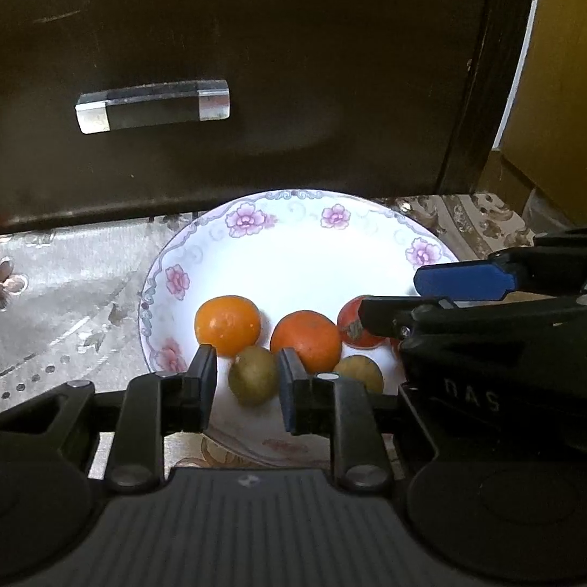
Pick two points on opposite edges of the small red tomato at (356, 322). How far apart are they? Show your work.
Actual size ≈ 2.7 cm
Endpoints: (349, 301), (366, 348)
Size in the image = √((366 − 349)² + (348 − 301)²) = 50 px
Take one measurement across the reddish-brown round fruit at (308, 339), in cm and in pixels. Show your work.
Actual size ≈ 3.4 cm
Endpoints: (278, 323), (339, 356)
Size in the image = √((339 − 278)² + (356 − 323)²) = 69 px
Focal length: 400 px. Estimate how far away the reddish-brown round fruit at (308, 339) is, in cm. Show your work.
Distance = focal length × actual size ÷ size in the image = 400 × 3.4 ÷ 69 = 19.7 cm
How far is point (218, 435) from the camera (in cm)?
15.1
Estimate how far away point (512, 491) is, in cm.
4.7
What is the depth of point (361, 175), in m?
0.293
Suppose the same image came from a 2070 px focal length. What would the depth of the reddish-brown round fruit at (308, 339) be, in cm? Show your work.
Distance = focal length × actual size ÷ size in the image = 2070 × 3.4 ÷ 69 = 102.0 cm
